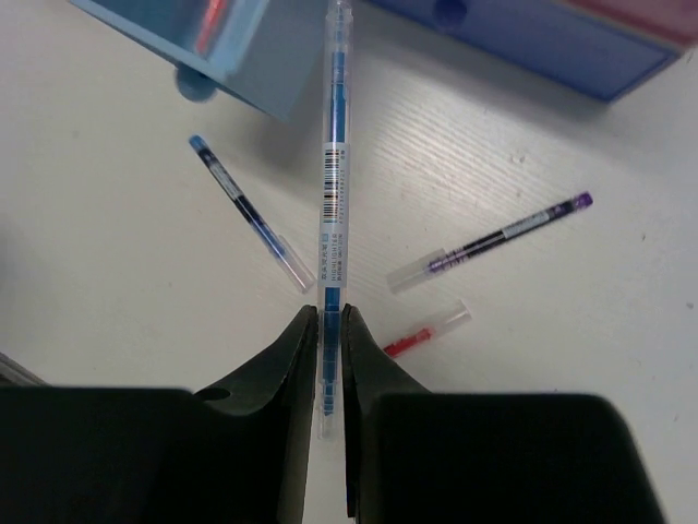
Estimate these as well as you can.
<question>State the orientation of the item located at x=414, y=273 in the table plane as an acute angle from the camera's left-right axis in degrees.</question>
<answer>26 deg</answer>
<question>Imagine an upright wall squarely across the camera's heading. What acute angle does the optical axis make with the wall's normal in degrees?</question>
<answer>79 deg</answer>
